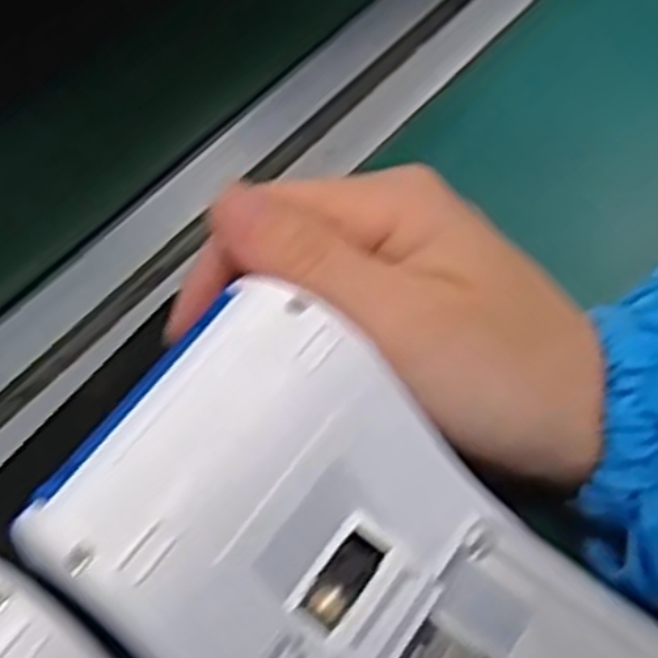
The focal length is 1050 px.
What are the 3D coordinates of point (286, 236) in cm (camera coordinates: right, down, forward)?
(-1.0, -2.1, 23.5)

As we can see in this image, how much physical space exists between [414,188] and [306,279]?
0.118 feet

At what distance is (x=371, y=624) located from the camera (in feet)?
0.716

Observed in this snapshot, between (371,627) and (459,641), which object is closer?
(371,627)

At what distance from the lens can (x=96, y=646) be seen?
0.191m

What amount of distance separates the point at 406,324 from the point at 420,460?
29 mm

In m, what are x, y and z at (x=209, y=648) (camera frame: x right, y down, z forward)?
(-0.023, 0.060, 0.198)

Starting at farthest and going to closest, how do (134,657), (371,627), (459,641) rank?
1. (459,641)
2. (371,627)
3. (134,657)

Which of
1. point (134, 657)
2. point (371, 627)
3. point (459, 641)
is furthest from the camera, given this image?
point (459, 641)

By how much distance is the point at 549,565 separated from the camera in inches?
9.48

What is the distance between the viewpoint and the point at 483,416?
9.25 inches

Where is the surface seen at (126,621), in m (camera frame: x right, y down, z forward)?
(-0.037, 0.053, 0.191)

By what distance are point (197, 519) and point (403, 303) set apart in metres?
0.066

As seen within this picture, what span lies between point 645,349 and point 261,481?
0.095 meters

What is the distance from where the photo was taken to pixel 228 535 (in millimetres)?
199

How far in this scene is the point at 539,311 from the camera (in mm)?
243

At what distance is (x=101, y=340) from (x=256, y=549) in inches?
4.49

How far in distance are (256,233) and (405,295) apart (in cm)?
3.6

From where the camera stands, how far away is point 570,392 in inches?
9.39

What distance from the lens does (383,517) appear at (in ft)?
0.740

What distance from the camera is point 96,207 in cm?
54.9

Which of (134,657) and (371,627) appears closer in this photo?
(134,657)
